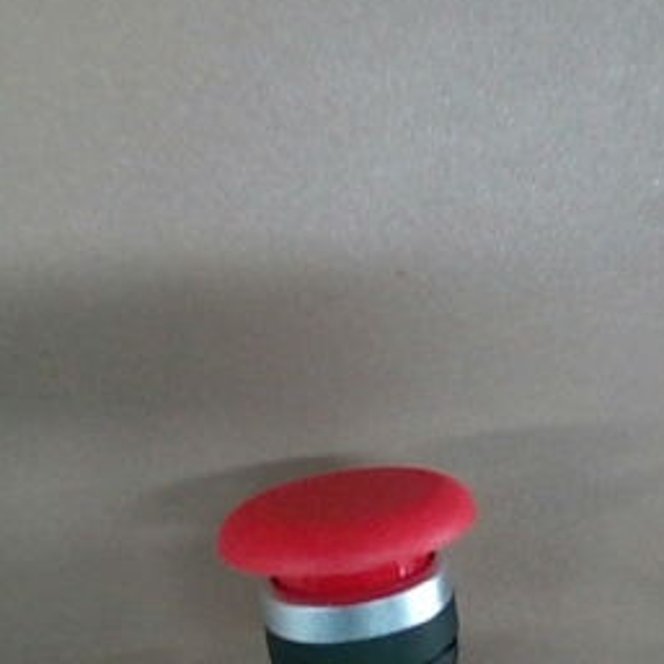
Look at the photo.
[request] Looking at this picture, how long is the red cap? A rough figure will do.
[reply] ~4 centimetres
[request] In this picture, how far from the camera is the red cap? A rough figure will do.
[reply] ~15 centimetres
